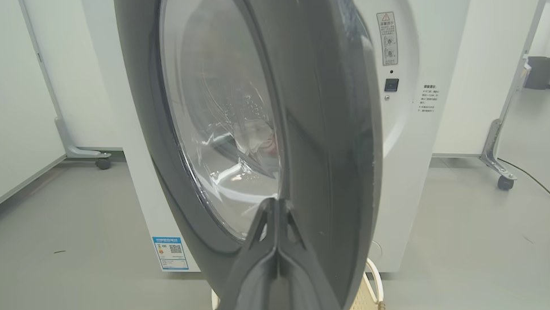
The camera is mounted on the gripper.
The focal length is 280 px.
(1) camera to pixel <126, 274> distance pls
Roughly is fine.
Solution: The distance from the camera to pixel <126, 274> is 67 centimetres.
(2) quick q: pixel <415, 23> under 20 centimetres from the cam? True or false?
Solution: False
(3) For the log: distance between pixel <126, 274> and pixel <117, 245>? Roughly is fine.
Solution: distance from pixel <126, 274> to pixel <117, 245> is roughly 13 centimetres
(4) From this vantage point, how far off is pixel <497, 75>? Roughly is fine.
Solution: Relative to the camera, pixel <497, 75> sits at a depth of 96 centimetres.
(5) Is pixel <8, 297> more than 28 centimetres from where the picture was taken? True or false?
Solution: True
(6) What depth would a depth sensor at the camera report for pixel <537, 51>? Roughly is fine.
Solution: Pixel <537, 51> has a depth from the camera of 256 centimetres.
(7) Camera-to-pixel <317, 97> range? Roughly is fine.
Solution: The distance from the camera to pixel <317, 97> is 10 centimetres.
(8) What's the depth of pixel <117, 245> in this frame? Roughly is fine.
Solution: The distance from the camera to pixel <117, 245> is 76 centimetres.
